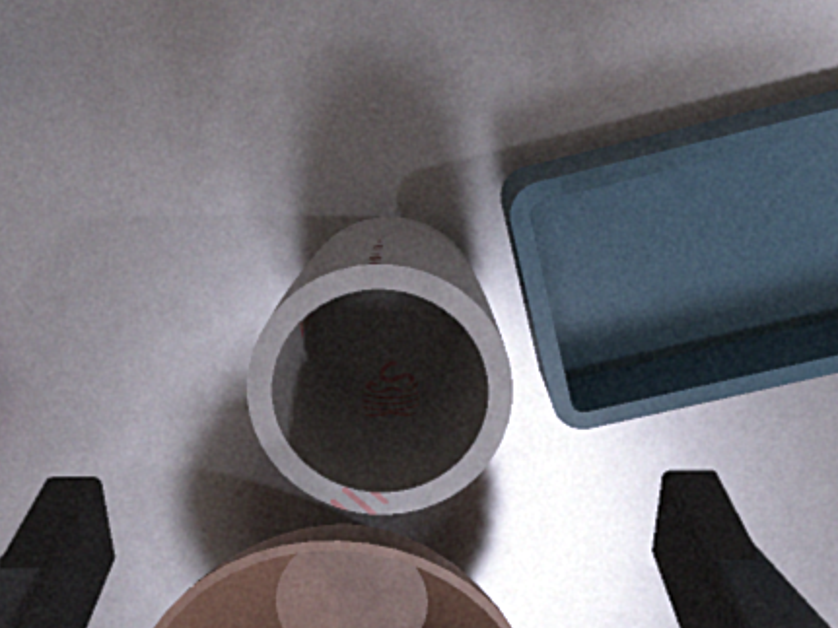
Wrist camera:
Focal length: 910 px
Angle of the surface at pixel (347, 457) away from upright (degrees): 1
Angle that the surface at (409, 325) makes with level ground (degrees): 0
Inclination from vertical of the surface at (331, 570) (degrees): 90
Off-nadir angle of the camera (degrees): 16
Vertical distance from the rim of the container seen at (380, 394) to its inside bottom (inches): 1.8
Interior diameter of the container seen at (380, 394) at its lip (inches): 1.4
